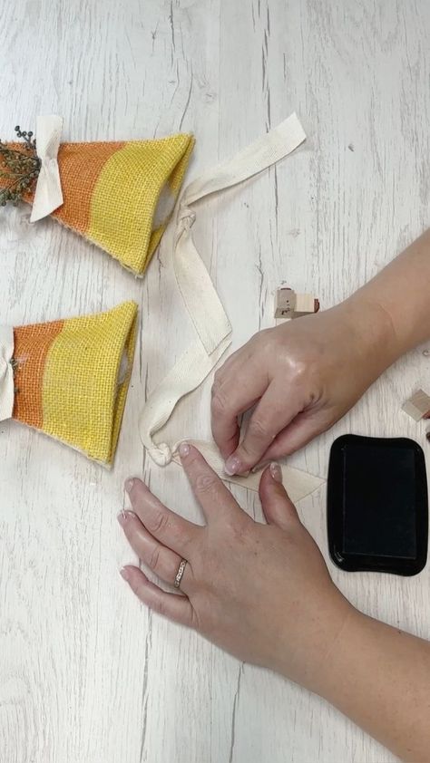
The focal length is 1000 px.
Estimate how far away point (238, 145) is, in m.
0.72
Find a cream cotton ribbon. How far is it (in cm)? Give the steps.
Pixel: (207, 293)
Edge pixels: (166, 464), (294, 113)
Size in the image = sqrt((294 - 166)^2 + (464 - 113)^2) = 374 px
Actual size ≈ 25.6 cm
Depth = focal length * actual size / size in the image = 1000 * 25.6 / 374 = 68.4 cm
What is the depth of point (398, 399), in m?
0.67
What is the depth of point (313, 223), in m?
0.71
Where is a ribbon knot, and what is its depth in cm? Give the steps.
Pixel: (47, 168)
Edge pixels: (44, 217), (50, 116)
Size in the image = sqrt((50 - 44)^2 + (217 - 116)^2) = 101 px
Actual size ≈ 6.9 cm
Depth = focal length * actual size / size in the image = 1000 * 6.9 / 101 = 68.3 cm
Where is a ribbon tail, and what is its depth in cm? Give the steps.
Pixel: (251, 482)
Edge pixels: (173, 449), (317, 489)
Size in the image = sqrt((317 - 173)^2 + (489 - 449)^2) = 149 px
Actual size ≈ 9.7 cm
Depth = focal length * actual size / size in the image = 1000 * 9.7 / 149 = 65.1 cm
